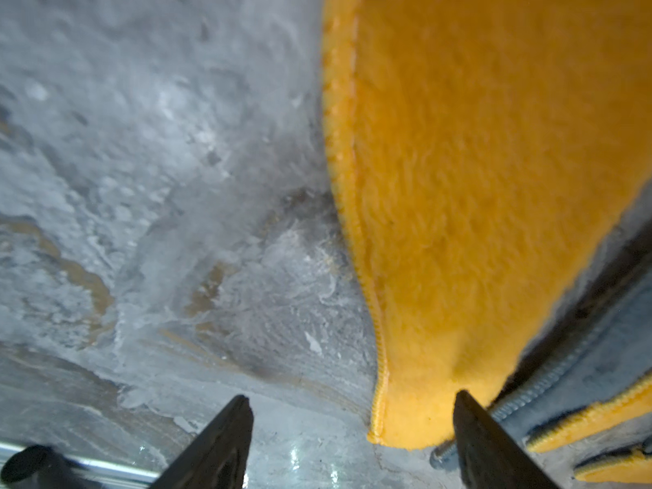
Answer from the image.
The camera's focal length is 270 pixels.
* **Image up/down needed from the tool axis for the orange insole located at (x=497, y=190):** up
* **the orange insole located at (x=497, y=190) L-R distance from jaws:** right by 0.032 m
